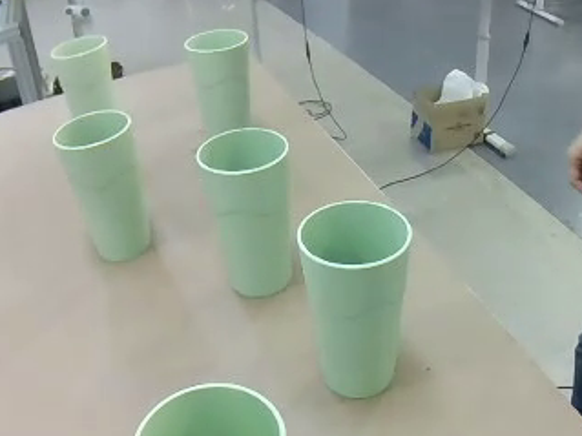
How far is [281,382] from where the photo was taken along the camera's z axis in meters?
0.593

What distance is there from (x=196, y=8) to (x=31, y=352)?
4.614 m

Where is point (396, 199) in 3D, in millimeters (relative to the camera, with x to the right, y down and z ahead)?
(403, -73, 2485)

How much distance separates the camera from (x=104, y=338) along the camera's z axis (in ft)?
2.172

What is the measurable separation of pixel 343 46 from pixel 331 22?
482 millimetres

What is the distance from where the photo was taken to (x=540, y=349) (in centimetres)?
179.0

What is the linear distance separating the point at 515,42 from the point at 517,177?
1645mm

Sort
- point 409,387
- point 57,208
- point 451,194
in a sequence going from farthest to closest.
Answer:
point 451,194 > point 57,208 > point 409,387

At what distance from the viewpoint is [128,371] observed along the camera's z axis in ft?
2.037

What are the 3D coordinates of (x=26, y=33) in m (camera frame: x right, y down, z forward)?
(-1.096, -0.788, 2.522)

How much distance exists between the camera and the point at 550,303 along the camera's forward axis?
1.946 m

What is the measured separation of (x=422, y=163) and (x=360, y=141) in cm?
32.4

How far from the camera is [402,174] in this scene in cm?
264.2

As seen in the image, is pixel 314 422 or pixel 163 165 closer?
pixel 314 422

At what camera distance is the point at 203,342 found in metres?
0.645

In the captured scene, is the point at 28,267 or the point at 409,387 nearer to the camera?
the point at 409,387

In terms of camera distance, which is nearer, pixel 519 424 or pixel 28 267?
pixel 519 424

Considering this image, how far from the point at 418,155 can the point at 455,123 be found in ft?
0.692

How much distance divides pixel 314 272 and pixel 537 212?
2090 mm

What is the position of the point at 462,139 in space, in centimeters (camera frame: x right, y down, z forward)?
(73.1, -34.8, 274.6)

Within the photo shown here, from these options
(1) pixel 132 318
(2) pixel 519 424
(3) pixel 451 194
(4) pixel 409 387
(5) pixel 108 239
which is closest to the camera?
(2) pixel 519 424

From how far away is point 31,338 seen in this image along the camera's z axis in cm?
67.3

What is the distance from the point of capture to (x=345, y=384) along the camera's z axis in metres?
0.560
